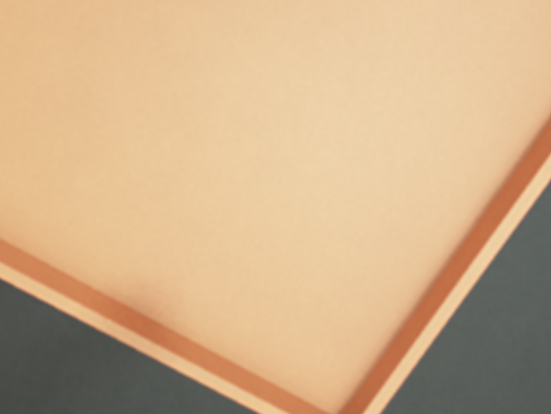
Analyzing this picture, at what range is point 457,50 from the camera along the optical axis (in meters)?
0.356

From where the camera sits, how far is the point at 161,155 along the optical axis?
1.198ft

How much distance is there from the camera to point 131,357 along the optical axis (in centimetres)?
39.2

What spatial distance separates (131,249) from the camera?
376mm

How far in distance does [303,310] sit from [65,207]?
4.04 inches

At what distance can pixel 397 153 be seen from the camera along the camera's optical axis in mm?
367

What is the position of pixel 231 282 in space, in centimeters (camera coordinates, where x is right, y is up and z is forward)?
(-1.8, -3.0, 38.0)

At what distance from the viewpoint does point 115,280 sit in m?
0.379

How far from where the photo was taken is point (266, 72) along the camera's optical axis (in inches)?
14.06

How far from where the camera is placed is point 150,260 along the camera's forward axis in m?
0.377

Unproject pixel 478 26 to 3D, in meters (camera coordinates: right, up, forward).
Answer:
(0.074, 0.066, 0.354)

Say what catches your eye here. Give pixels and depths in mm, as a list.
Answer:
- tray [212,92]: 359 mm
